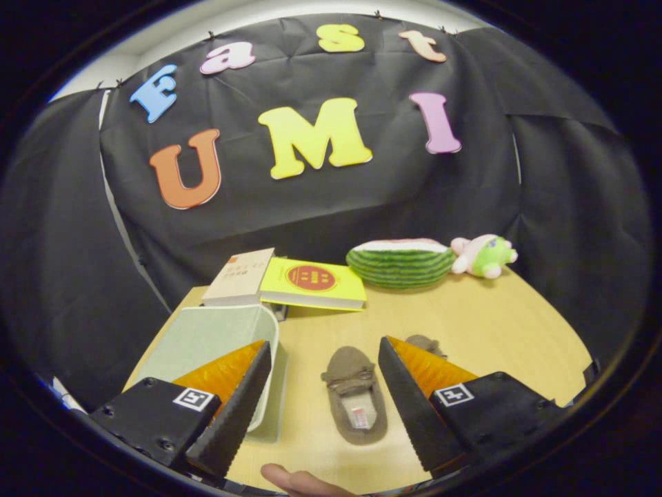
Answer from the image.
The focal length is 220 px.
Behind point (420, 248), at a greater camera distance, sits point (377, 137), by 16.6 centimeters.
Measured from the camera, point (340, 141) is 70.2 centimeters away.
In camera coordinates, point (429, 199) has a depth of 77.6 centimeters.
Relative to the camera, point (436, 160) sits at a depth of 71.2 centimeters.
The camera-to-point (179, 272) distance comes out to 86.9 centimeters.
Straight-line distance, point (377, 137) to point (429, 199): 33.1 centimeters.
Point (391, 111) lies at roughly 65.3 centimeters from the camera.
